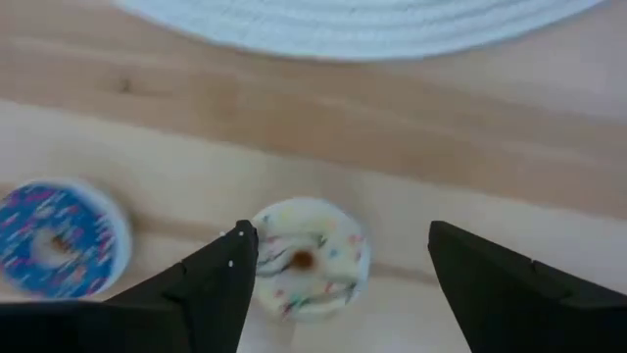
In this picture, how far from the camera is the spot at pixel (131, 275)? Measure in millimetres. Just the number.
136
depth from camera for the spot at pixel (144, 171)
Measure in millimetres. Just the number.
123
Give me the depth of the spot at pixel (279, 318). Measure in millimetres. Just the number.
141
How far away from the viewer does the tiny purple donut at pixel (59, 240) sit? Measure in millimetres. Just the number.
114
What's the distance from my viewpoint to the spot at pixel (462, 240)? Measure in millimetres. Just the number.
88
